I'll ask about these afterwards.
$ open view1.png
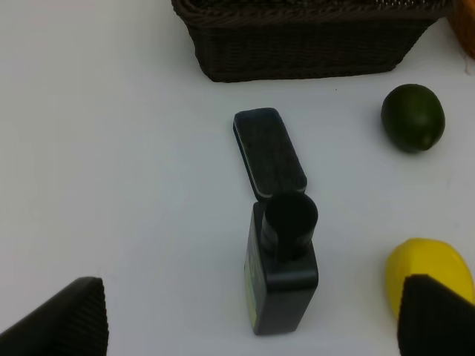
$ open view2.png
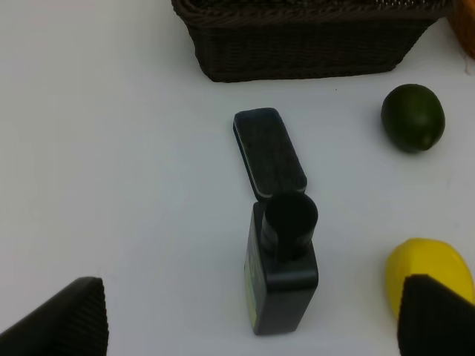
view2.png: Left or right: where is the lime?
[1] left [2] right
[2]
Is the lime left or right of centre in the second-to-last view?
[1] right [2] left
[1]
